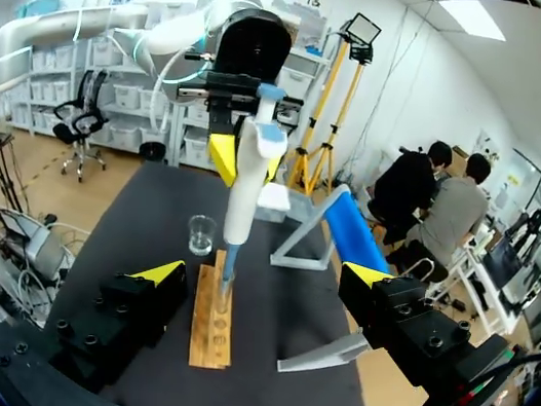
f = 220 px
Which one is deeper in the image, the rack located at (x=211, y=320) or the pipette located at (x=243, y=180)?
Answer: rack
What's nearer the camera in this picture, point (x=278, y=270) or point (x=180, y=154)?
Answer: point (x=278, y=270)
Tell me how far into the scene point (x=265, y=132) sits, measured from the camera. In centimetres, please.
Answer: 12.8
Point (x=159, y=112) is how far from the camera? In centimetres, please.
Answer: 162.5
Estimate the camera's range to point (x=422, y=79). In centimetres, please.
Answer: 193.5
